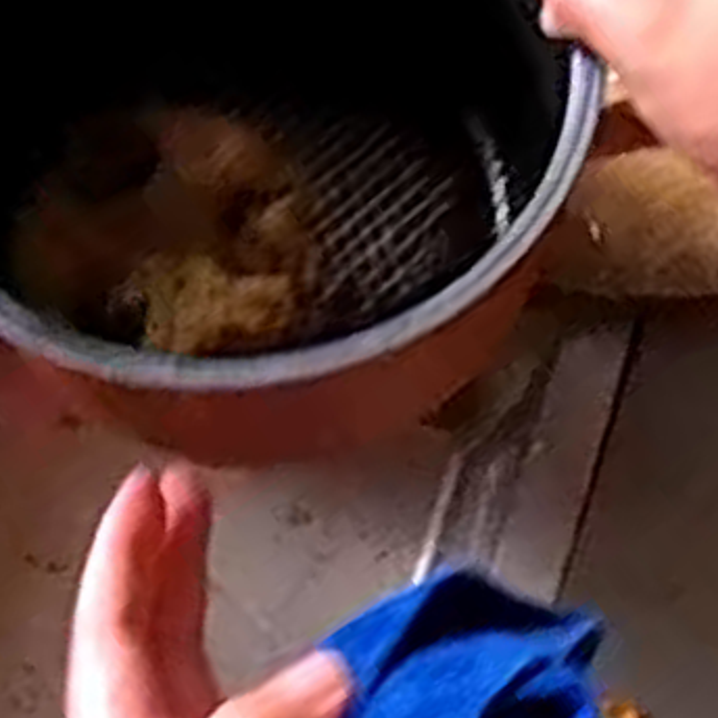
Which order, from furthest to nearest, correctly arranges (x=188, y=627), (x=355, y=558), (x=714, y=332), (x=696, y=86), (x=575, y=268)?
(x=355, y=558), (x=714, y=332), (x=575, y=268), (x=188, y=627), (x=696, y=86)

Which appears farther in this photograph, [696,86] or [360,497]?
[360,497]

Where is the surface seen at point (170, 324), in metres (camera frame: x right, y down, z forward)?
(-0.052, -0.010, 0.407)

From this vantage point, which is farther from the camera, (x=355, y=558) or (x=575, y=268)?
(x=355, y=558)

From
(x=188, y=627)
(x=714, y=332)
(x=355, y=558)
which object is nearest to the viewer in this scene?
(x=188, y=627)

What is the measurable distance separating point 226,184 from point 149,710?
162 millimetres

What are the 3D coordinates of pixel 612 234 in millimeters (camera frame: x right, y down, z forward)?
(83, -40, 480)

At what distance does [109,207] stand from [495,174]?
120mm

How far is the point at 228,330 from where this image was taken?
41.0cm

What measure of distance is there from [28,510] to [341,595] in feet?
0.504

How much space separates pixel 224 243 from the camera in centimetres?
42.9

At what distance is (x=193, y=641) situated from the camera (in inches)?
14.20

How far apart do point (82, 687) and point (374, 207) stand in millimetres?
188

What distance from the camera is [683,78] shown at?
319 millimetres

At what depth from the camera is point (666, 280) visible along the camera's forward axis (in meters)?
0.482

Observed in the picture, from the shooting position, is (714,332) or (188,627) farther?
(714,332)

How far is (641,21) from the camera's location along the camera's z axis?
32.7 centimetres

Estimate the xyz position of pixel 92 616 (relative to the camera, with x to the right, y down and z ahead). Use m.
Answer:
(-0.060, 0.058, 0.337)

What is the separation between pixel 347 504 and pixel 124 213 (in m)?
0.256

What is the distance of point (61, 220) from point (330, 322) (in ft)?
0.285

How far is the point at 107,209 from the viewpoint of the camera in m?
0.454

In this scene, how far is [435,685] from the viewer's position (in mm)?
294

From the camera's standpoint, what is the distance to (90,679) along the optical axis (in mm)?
327
